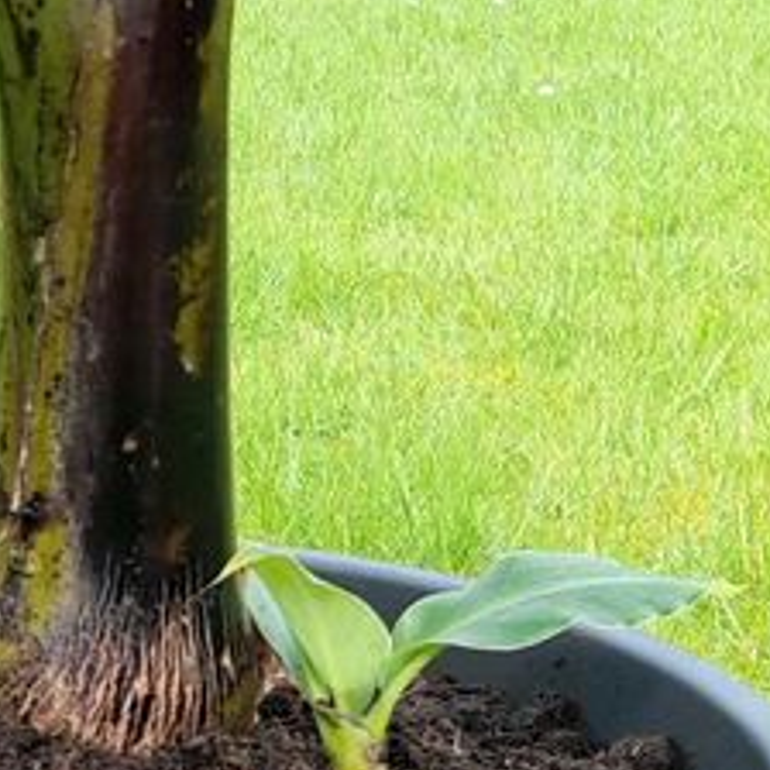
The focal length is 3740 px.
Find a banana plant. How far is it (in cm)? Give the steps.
Pixel: (417, 637)
Opposite edges: (283, 672), (713, 586)
Size in the image = sqrt((713 - 283)^2 + (672 - 586)^2) = 439 px
Real size: about 15.9 cm
Depth = focal length * real size / size in the image = 3740 * 15.9 / 439 = 135.5 cm
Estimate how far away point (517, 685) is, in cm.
153.7
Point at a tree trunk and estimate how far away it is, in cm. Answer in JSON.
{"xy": [125, 122], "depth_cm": 133.0}
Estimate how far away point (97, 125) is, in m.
1.33
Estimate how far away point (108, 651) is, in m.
1.35
